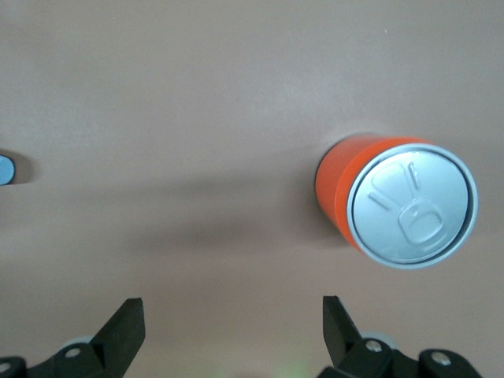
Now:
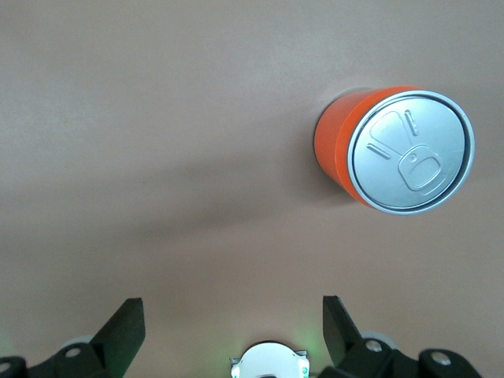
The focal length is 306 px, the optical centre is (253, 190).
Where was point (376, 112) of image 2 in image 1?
[380, 161]
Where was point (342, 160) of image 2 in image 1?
[341, 205]
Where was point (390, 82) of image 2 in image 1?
[396, 129]
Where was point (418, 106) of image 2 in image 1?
[422, 160]
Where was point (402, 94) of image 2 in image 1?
[407, 145]
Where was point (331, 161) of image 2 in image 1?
[330, 205]
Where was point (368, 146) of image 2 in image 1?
[369, 195]
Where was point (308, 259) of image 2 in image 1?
[300, 300]
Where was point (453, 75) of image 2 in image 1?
[459, 128]
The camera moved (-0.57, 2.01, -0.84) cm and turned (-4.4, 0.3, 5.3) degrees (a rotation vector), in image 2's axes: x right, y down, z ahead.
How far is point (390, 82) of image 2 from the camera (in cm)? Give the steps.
In image 1: (396, 129)
Lens distortion: small
With the camera's turn undone = (396, 129) rotated by (4.4, -0.3, -5.3) degrees = (389, 91)
Disparity in y = 91 - 82 = 9 px, too small to triangulate
Estimated depth ≈ 56.4 cm
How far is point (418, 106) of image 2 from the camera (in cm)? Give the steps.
In image 1: (422, 160)
Lens distortion: small
With the camera's turn undone = (422, 160) rotated by (4.4, -0.3, -5.3) degrees = (417, 121)
Disparity in y = 121 - 106 = 15 px
Pixels from centre = 121 - 190 = -69 px
Depth = (focal length * move down - pixels from centre * move ahead) / disparity = (306 * 2.01 - (-69) * (-0.84)) / 15 = (615.06 - 57.96) / 15 = 557.1 / 15 = 37.1 cm
